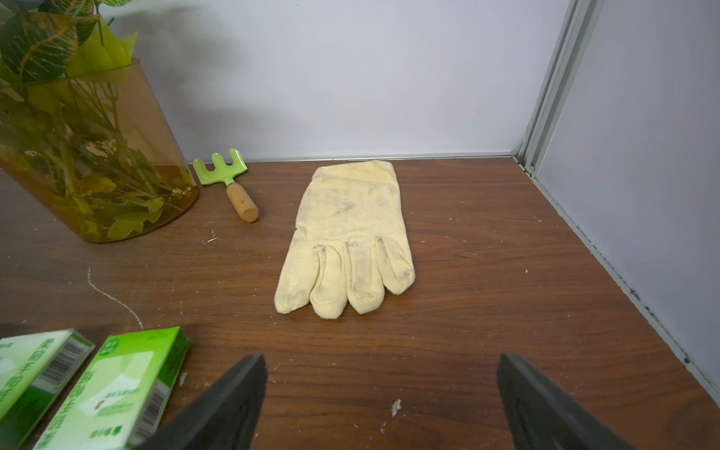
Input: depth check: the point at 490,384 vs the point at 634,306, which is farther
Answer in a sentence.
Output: Of the pair the point at 490,384 and the point at 634,306, the one farther out is the point at 634,306.
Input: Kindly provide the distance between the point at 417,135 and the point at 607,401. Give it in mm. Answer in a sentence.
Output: The Euclidean distance from the point at 417,135 to the point at 607,401 measures 404 mm.
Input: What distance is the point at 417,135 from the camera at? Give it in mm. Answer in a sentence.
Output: The z-distance from the camera to the point at 417,135 is 466 mm.
